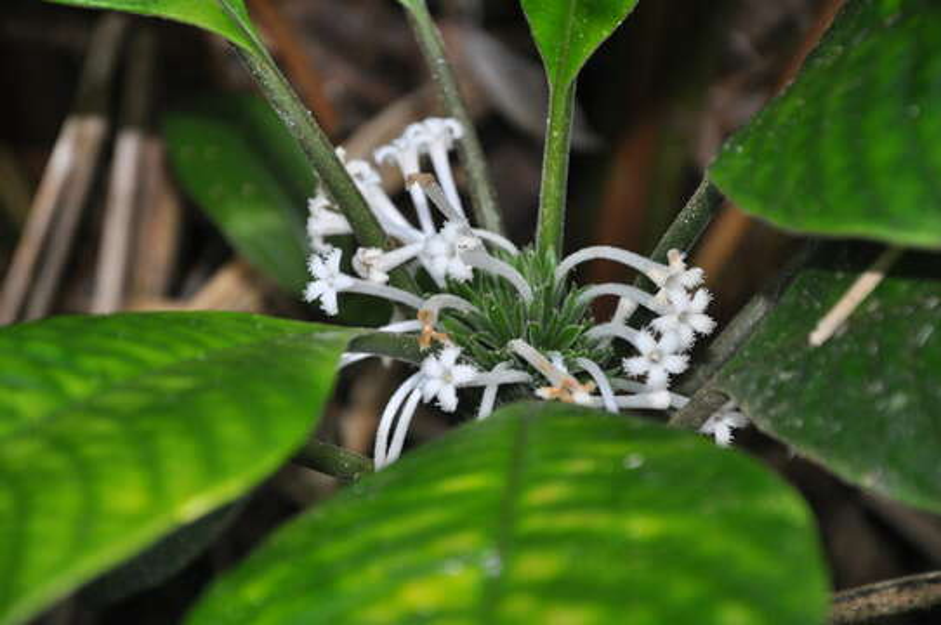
### Would the green stem located at (556, 169) be more than 60 centimetres from the camera in this shot?
Options: No | Yes
No

### How far does the camera sit from the spot at pixel (915, 306)?
Options: 12.5 centimetres | 3.6 centimetres | 6.7 centimetres | 23.4 centimetres
23.4 centimetres

### Identify the one closer to the camera: the spot at pixel (63, 445) or the flower cluster.
Options: the flower cluster | the spot at pixel (63, 445)
the spot at pixel (63, 445)

### How far into the scene is the spot at pixel (87, 398), counting from the camera?
Options: 21.5 centimetres | 32.6 centimetres
21.5 centimetres

